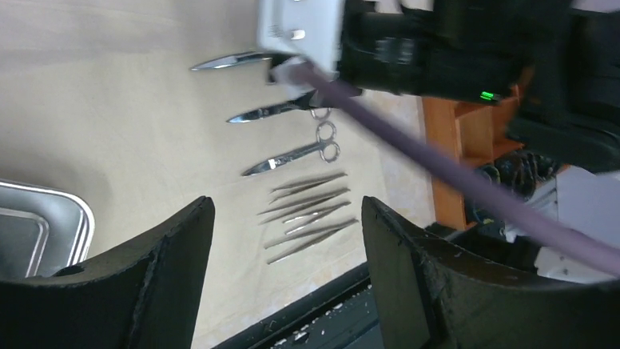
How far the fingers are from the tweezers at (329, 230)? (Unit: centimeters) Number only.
31.8
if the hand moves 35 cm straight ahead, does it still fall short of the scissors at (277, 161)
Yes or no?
no
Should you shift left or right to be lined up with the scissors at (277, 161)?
left
